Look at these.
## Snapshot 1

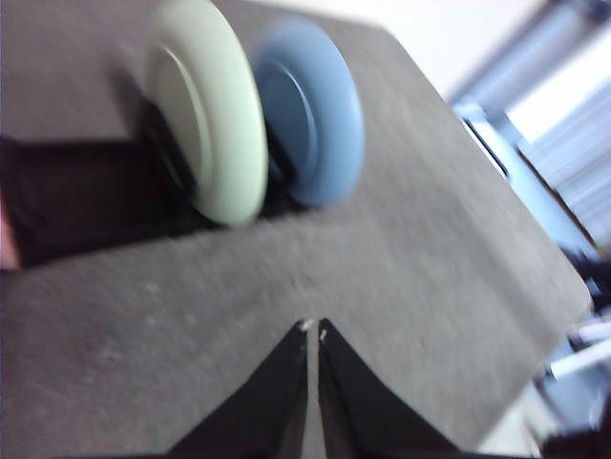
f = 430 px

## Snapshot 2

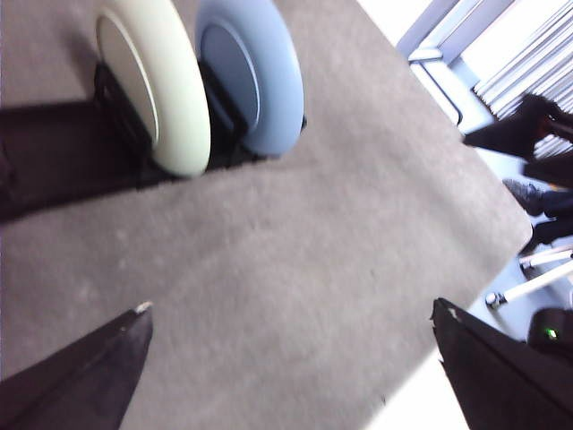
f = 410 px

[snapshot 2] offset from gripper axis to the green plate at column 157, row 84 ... Left: 10.6 cm / up: 5.5 cm.
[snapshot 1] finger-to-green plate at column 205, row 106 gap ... 23.0 cm.
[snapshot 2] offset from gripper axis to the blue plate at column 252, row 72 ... Left: 4.1 cm / up: 6.3 cm.
